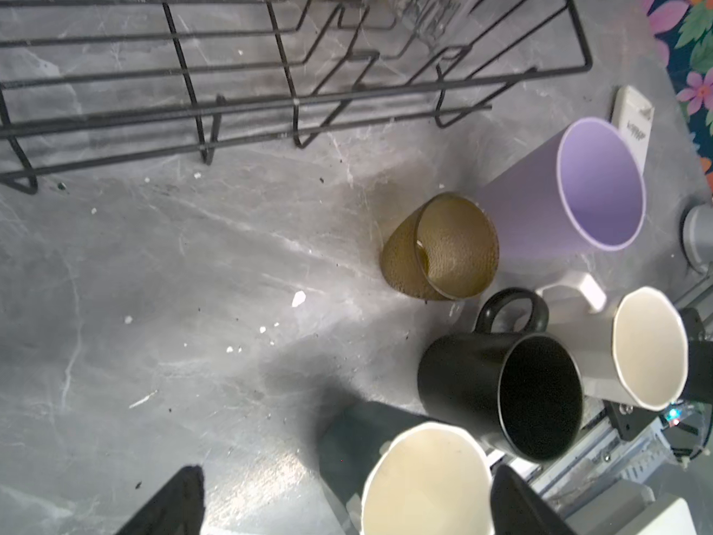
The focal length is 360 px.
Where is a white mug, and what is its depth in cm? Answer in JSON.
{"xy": [646, 360], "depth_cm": 28.9}
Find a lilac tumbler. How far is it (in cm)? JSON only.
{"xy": [563, 204], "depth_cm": 22.8}
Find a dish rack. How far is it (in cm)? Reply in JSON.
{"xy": [311, 35], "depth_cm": 32.1}
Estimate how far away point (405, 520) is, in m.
0.231
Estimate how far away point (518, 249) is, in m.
0.287
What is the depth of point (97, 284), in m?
0.245
